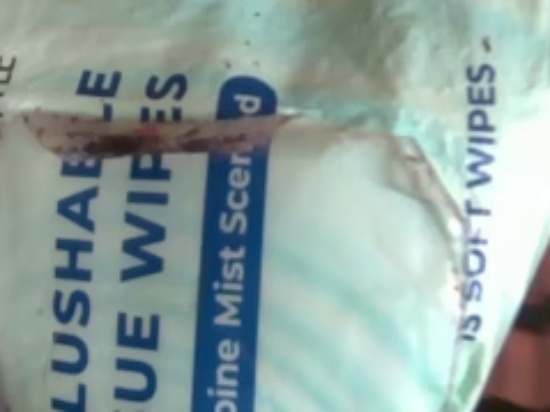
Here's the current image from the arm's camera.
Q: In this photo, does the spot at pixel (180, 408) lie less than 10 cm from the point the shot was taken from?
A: yes
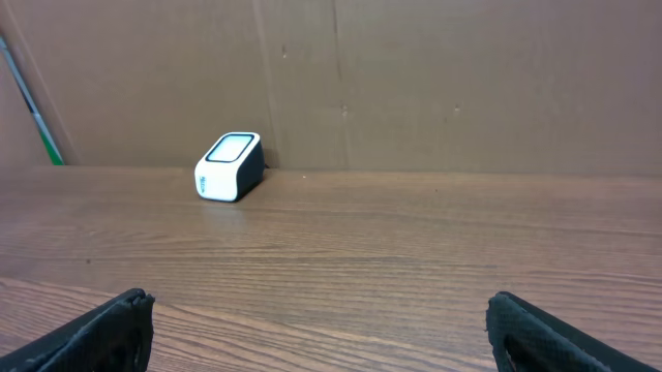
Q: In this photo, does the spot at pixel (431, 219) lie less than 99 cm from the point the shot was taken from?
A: yes
